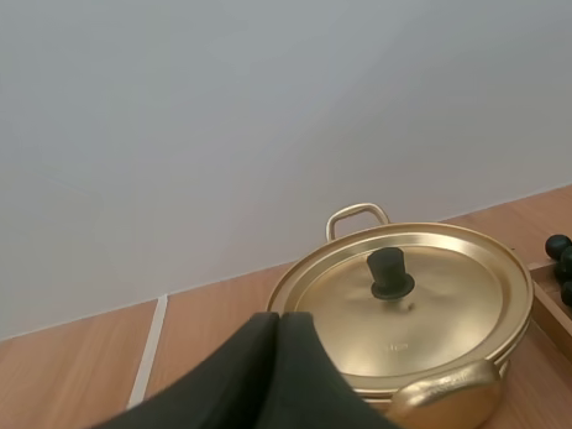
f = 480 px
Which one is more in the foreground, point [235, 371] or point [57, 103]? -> Weighing point [235, 371] against point [57, 103] for camera distance, the nearer is point [235, 371].
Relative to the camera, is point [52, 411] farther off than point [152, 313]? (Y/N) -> N
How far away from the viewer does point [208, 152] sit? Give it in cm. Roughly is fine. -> Point [208, 152] is at a depth of 47 cm.
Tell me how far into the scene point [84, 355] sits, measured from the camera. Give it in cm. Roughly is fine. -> Seen from the camera, point [84, 355] lies at a depth of 48 cm.
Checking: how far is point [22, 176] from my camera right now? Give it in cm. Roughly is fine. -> The image puts point [22, 176] at a depth of 47 cm.
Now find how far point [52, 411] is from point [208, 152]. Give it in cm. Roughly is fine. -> The vector from point [208, 152] to point [52, 411] has a length of 26 cm.
